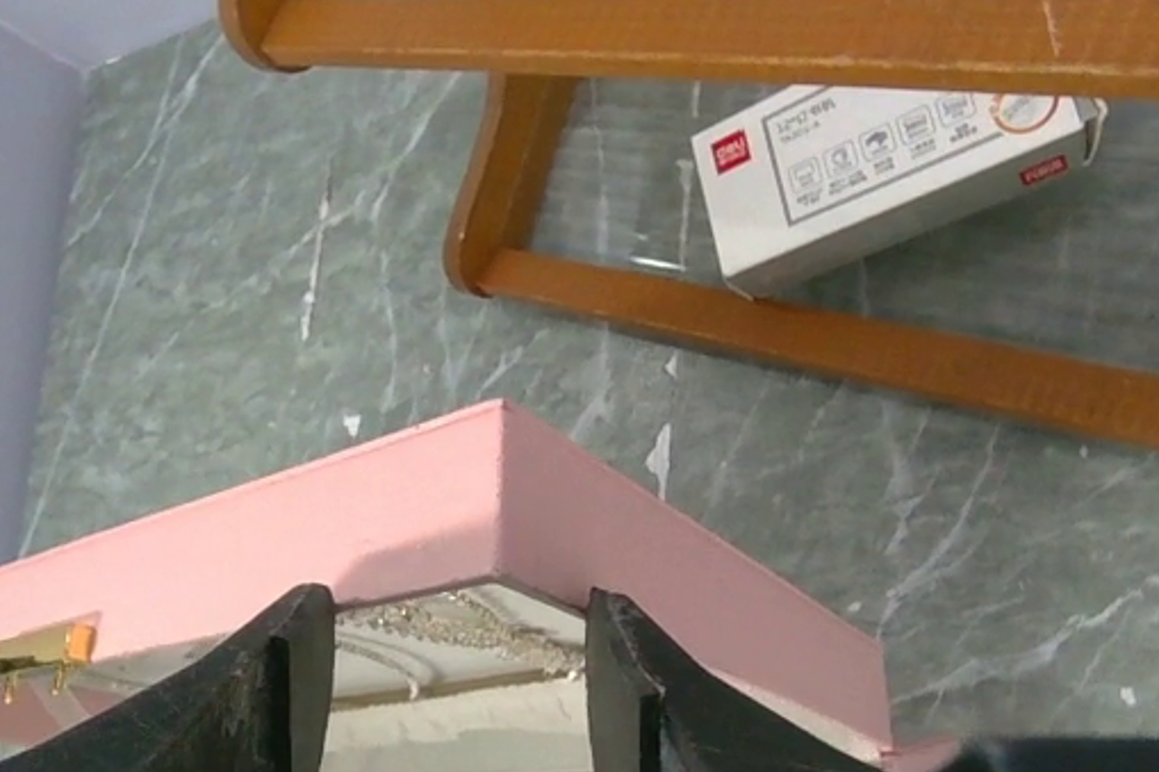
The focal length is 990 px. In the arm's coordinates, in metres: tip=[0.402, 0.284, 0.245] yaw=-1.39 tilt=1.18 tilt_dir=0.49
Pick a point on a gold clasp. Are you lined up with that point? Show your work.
Gold clasp: at (55, 645)
Going straight down, the gripper lands at: (460, 615)
Error right in the image ≈ -0.094 m
Error up in the image ≈ -0.002 m
Image right, in the arm's axes = (cos(yaw), sin(yaw)) = (cos(-1.39), sin(-1.39)) = (0.180, -0.984)
Image up, in the arm's axes = (-sin(yaw), cos(yaw)) = (0.984, 0.180)
Move = error right · image right + error up · image up = -0.094 · (0.180, -0.984) + (-0.002) · (0.984, 0.180) = (-0.019, 0.092) m
New position = tip + move = (0.402, 0.284) + (-0.019, 0.092) = (0.383, 0.376) m
Length of the move = √((-0.019)² + 0.092²) = 0.094 m
Lined up (within 0.02 m)? 0.094 ≥ 0.02, so no
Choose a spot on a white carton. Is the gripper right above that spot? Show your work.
White carton: at (839, 167)
Going straight down, the gripper lands at: (460, 615)
Error right in the image ≈ 0.010 m
Error up in the image ≈ 0.153 m
Image right, in the arm's axes = (cos(yaw), sin(yaw)) = (cos(-1.39), sin(-1.39)) = (0.180, -0.984)
Image up, in the arm's axes = (-sin(yaw), cos(yaw)) = (0.984, 0.180)
Move = error right · image right + error up · image up = 0.010 · (0.180, -0.984) + 0.153 · (0.984, 0.180) = (0.152, 0.018) m
New position = tip + move = (0.402, 0.284) + (0.152, 0.018) = (0.554, 0.302) m
Length of the move = √(0.152² + 0.018²) = 0.153 m
Lined up (within 0.02 m)? 0.153 ≥ 0.02, so no
